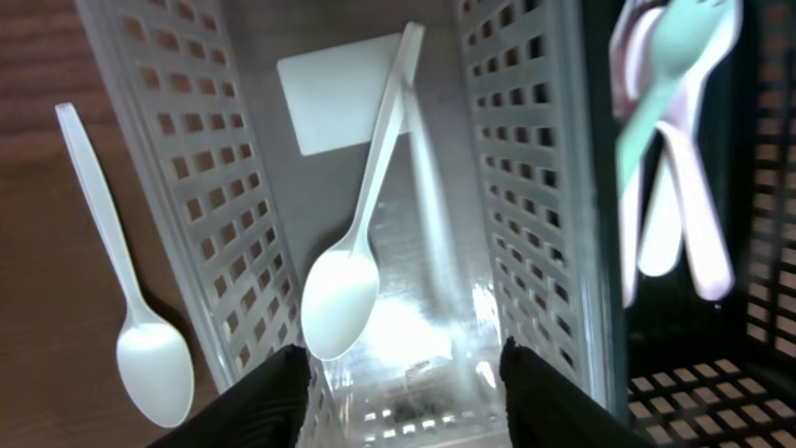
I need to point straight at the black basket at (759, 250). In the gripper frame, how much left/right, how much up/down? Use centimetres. right by 18.5 centimetres, down by 3.0 centimetres
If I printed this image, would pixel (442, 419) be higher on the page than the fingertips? no
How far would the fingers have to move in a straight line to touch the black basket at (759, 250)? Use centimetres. 21.6 centimetres
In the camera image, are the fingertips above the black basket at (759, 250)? no
